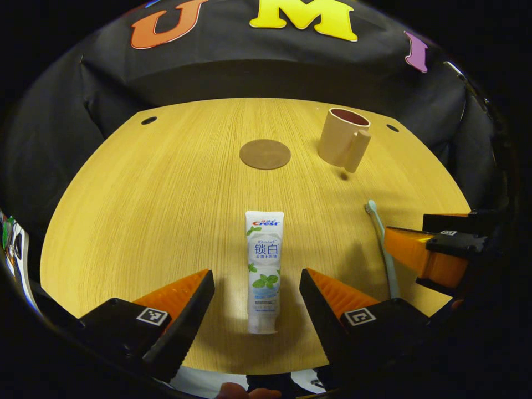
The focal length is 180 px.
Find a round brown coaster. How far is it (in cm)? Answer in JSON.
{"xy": [264, 154], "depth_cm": 30.2}
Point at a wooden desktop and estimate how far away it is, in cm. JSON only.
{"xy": [156, 199], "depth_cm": 23.5}
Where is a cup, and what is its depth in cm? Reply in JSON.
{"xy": [344, 138], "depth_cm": 24.7}
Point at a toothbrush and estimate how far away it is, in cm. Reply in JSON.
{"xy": [390, 272], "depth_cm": 17.2}
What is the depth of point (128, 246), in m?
0.185
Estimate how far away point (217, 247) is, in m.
0.197
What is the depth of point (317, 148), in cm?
32.5
